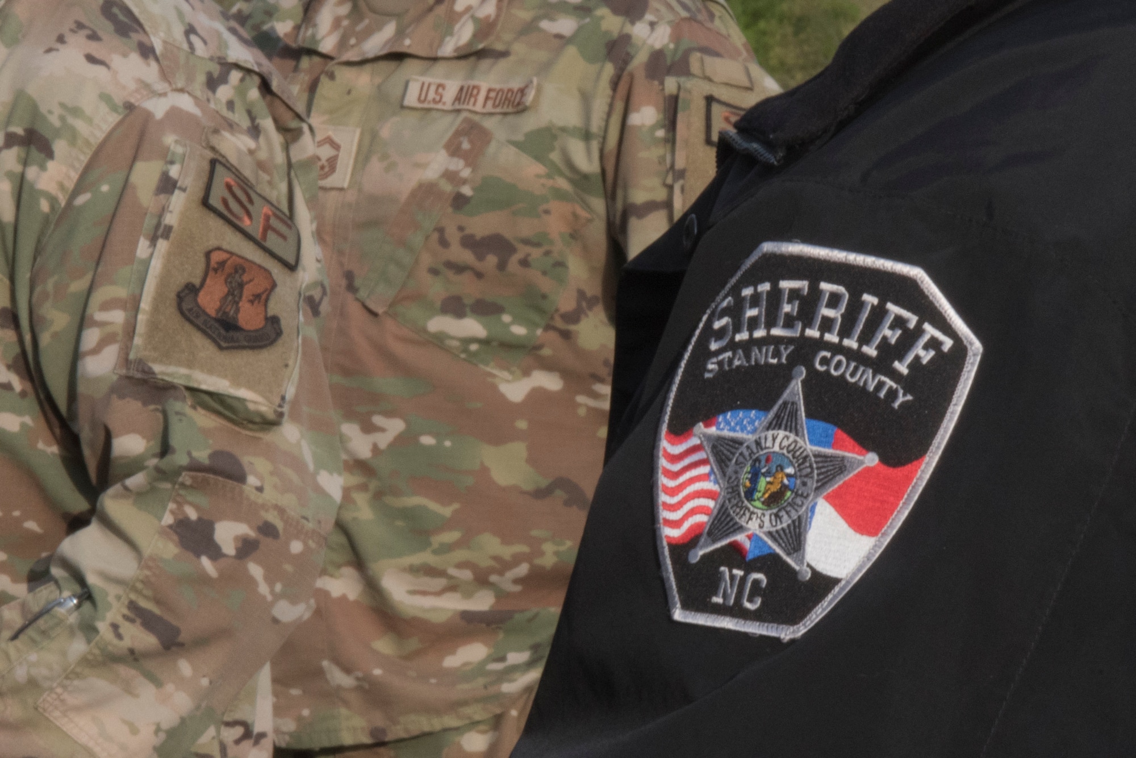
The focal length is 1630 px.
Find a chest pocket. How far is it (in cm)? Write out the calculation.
Pixel: (476, 249)
Edges: (439, 344), (517, 149)
Size in pixels = sqrt((517 - 439)^2 + (344 - 149)^2) = 210 px
Actual size ≈ 14.3 cm
Depth = focal length * actual size / size in pixels = 1630 * 14.3 / 210 = 111.0 cm
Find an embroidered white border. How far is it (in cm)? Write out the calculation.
Pixel: (915, 484)
Edges: (728, 627), (905, 266)
Size in pixels = sqrt((905 - 728)^2 + (627 - 266)^2) = 402 px
Actual size ≈ 11.1 cm
Depth = focal length * actual size / size in pixels = 1630 * 11.1 / 402 = 45.0 cm
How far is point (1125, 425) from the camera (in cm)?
42.7
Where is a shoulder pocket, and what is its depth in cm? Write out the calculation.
Pixel: (220, 288)
Edges: (204, 150), (236, 420)
Size in pixels = sqrt((236 - 204)^2 + (420 - 150)^2) = 272 px
Actual size ≈ 13.6 cm
Depth = focal length * actual size / size in pixels = 1630 * 13.6 / 272 = 81.5 cm
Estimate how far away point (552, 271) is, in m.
1.105
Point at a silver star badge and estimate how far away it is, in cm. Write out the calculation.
Pixel: (772, 479)
Edges: (695, 561), (802, 366)
Size in pixels = sqrt((802 - 695)^2 + (561 - 366)^2) = 222 px
Actual size ≈ 6.4 cm
Depth = focal length * actual size / size in pixels = 1630 * 6.4 / 222 = 47.0 cm
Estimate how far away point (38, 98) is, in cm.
78.3
